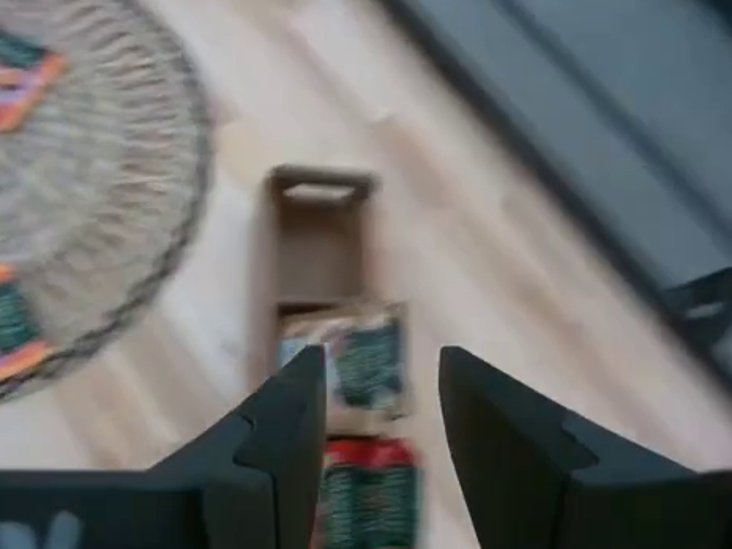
A string stretched from the spot at 212,338 to the spot at 38,261 would measure 117 millimetres.
Of the spot at 38,261 and the spot at 581,401, the one in front from the camera's view is the spot at 38,261.
The depth of the spot at 92,306 is 307 millimetres.
Between the spot at 461,221 and the spot at 440,114, the distance is 106 millimetres.
By my estimate, the spot at 638,321 is 438 millimetres from the camera.
Comparing the spot at 212,338 with the spot at 461,221, the nearer to the camera is the spot at 212,338.
